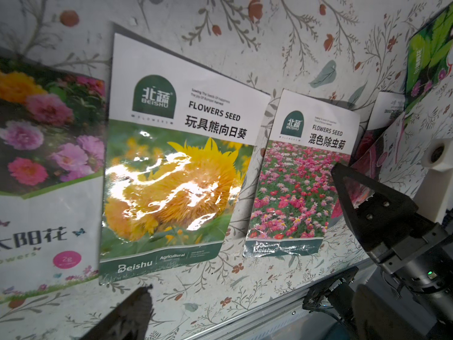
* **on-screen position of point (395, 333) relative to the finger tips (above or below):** Below.
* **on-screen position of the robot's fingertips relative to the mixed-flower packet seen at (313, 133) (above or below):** Below.
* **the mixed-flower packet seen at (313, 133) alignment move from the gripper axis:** 7.2 cm right, 3.2 cm up.
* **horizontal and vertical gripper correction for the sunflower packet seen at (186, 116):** 4.4 cm left, 6.1 cm up.
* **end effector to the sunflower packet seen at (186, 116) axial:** 8.8 cm.
